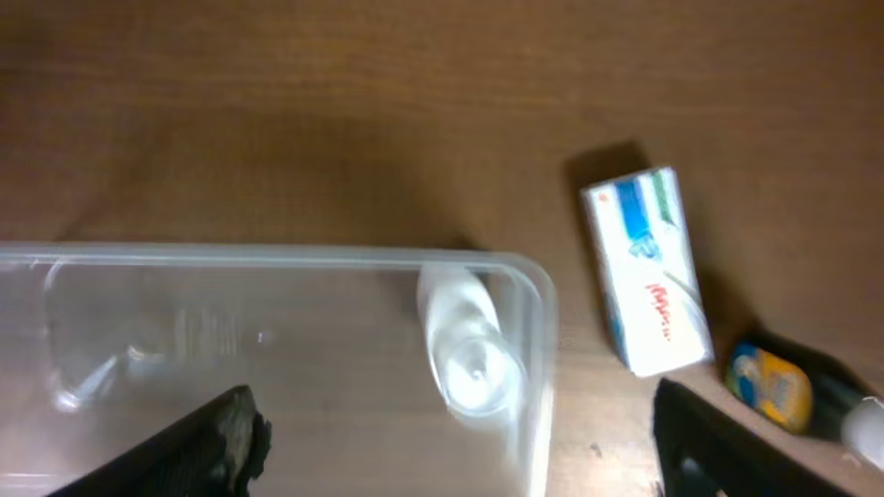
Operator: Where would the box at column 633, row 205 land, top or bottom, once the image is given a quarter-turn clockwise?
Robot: Bottom
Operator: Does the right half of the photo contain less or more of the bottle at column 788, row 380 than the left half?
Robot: More
